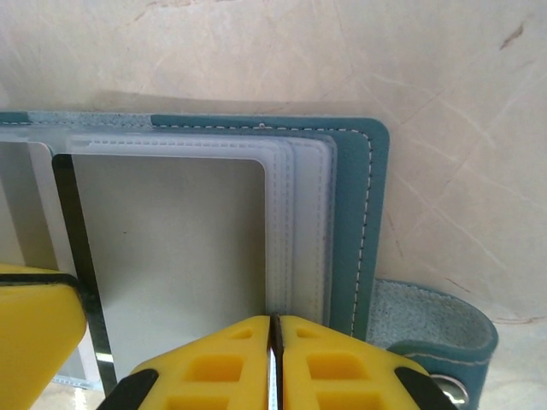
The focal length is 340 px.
I'd like the distance from the camera to the spot at pixel <76, 278>. Answer in centimeters. No need to be exact. Digits only.

10

From the camera, how far is the spot at pixel <70, 55> in centimeters? No need to be exact. Digits only.

9

For this image, determine the depth of the spot at pixel <286, 238>. Answer in centimeters. No need to be exact. Digits only.

8

Give the depth of the spot at pixel <491, 378> relative to the camera. Answer in centimeters. No need to be exact. Digits only.

9

Estimate how far from the lens the spot at pixel <522, 161> is. Answer in centimeters. No need to be exact. Digits only.

7

Estimate how far the spot at pixel <70, 55> lies from the spot at pixel <76, 278> in the physical scene. Answer in centimeters. No need to be exact. Digits only.

6

What distance separates the spot at pixel <479, 123> from the camera in centimeters? No need to be exact. Digits only.

7

Taking depth into account, what's the distance between the spot at pixel <390, 187> and the spot at pixel <479, 123> in centimeters? No need to be exact. Digits only.

2

